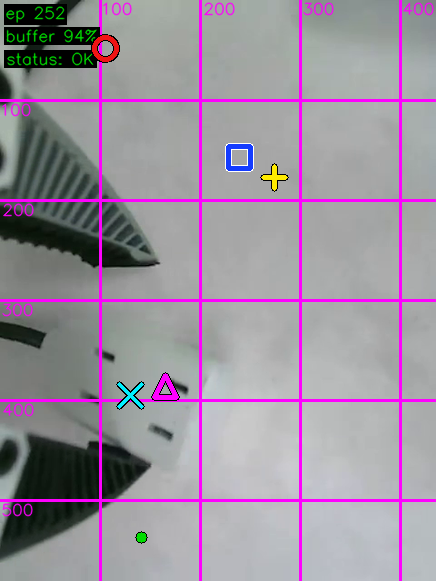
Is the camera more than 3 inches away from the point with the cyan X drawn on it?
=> yes
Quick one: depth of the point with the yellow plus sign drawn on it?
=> 4.2 inches
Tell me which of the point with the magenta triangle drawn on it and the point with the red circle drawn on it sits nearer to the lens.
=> the point with the magenta triangle drawn on it
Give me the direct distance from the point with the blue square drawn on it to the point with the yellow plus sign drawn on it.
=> 0.5 inches
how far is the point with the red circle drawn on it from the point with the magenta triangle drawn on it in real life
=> 4.2 inches
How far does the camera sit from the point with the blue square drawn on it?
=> 4.4 inches
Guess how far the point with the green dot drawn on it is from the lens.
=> 4.6 inches
